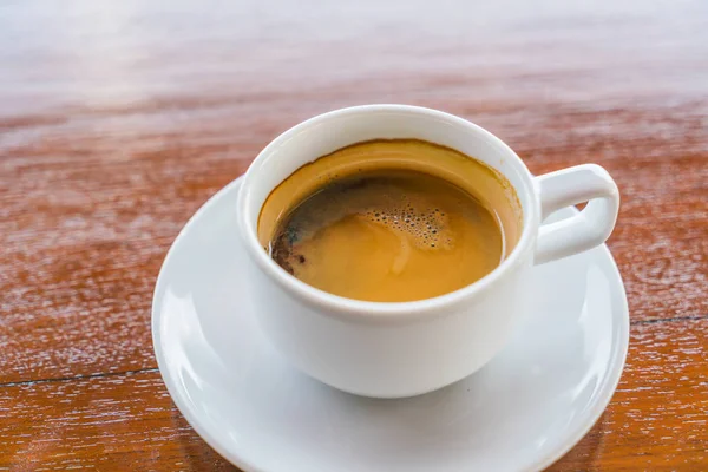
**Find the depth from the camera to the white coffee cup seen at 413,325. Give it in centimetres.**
29.5 centimetres

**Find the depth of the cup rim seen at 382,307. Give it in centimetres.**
29.3 centimetres

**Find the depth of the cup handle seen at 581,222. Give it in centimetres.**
33.1 centimetres

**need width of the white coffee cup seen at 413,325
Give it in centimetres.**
7.9 centimetres

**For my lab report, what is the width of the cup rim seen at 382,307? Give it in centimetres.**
7.8 centimetres

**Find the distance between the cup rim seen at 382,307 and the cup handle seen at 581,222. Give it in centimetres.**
7.4 centimetres

